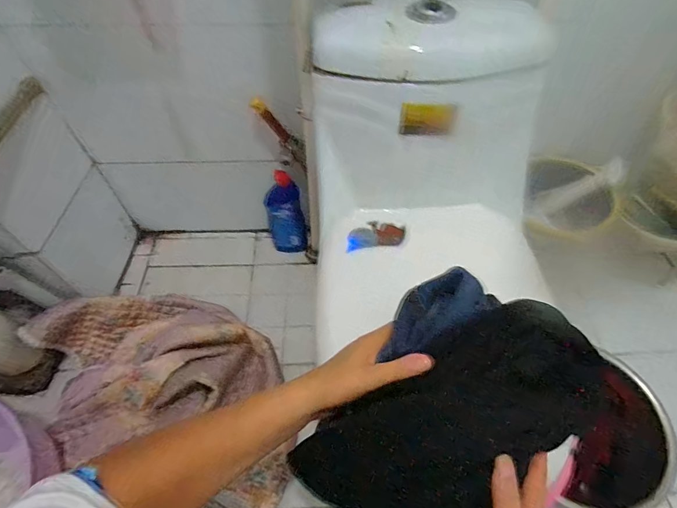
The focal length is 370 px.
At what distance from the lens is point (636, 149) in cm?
78.3

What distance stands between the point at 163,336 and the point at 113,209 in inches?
14.76

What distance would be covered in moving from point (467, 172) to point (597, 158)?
0.443m

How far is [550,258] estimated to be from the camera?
0.922 meters

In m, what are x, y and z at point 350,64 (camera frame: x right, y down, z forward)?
(0.018, -0.269, 0.551)

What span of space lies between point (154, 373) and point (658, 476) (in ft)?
3.318

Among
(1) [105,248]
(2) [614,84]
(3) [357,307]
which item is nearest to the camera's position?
(3) [357,307]

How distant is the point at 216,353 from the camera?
78.4 centimetres

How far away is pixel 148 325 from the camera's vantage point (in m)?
0.874

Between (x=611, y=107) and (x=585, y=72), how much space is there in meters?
0.092

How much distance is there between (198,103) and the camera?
91.2cm

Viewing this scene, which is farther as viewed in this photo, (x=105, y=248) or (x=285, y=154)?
(x=105, y=248)

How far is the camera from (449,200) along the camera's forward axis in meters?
0.630

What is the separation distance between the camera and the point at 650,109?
75.0 cm

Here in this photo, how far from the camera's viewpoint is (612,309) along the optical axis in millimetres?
941

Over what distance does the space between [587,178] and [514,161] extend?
39.9cm

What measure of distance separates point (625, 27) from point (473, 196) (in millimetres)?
490

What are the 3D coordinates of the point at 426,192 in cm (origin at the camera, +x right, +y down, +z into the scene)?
(14.9, -10.2, 63.0)

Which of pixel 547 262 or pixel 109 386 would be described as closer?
pixel 109 386

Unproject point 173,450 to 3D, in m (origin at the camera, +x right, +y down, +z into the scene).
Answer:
(-0.133, 0.159, 0.295)

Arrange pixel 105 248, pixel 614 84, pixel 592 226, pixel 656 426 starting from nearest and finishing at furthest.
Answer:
1. pixel 656 426
2. pixel 614 84
3. pixel 592 226
4. pixel 105 248

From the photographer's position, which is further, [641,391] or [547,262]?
[547,262]

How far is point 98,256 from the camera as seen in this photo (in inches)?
38.64
